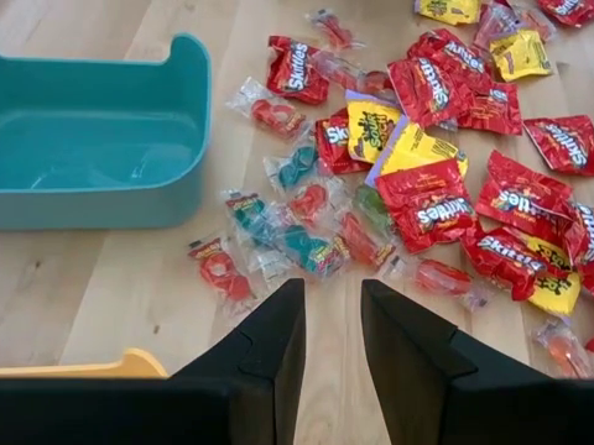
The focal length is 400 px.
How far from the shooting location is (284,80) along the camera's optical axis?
390mm

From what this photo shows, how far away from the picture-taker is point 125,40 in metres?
0.412

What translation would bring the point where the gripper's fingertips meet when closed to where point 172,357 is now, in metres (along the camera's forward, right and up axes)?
(0.159, -0.095, -0.071)

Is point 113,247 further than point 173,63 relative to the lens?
No

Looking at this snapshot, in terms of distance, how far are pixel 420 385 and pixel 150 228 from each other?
0.277m

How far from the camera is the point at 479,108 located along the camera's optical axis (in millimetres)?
396

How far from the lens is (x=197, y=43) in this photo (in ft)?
0.994

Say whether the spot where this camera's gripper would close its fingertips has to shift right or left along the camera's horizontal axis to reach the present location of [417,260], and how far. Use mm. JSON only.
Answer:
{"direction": "right", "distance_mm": 84}

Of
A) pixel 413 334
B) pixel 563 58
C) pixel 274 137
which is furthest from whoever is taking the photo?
pixel 563 58

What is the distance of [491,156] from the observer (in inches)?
14.45

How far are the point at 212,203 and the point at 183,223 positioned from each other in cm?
2.9

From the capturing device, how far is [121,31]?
41.8cm

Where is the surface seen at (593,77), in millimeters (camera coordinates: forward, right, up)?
(462, 348, 171)

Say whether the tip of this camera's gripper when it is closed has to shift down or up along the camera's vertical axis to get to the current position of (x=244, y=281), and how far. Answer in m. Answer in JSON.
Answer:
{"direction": "down", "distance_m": 0.023}

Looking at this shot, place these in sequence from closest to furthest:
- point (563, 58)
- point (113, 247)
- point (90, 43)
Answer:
point (113, 247) < point (90, 43) < point (563, 58)

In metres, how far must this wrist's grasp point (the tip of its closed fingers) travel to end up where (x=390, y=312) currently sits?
0.027

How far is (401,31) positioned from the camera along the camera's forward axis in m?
0.464

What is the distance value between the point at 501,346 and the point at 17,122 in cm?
43.3

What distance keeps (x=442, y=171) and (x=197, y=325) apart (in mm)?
241

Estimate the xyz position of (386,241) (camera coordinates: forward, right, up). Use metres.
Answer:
(0.320, 0.072, -0.015)

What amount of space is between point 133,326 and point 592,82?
0.544 metres

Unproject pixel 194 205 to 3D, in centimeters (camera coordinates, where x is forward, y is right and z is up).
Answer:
(30.8, -7.8, 1.3)

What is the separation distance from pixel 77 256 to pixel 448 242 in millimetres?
291

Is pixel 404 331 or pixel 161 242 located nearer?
pixel 404 331

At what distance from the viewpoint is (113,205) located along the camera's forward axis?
0.260m

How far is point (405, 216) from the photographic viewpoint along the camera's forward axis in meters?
0.324

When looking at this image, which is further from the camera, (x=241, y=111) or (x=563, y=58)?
(x=563, y=58)
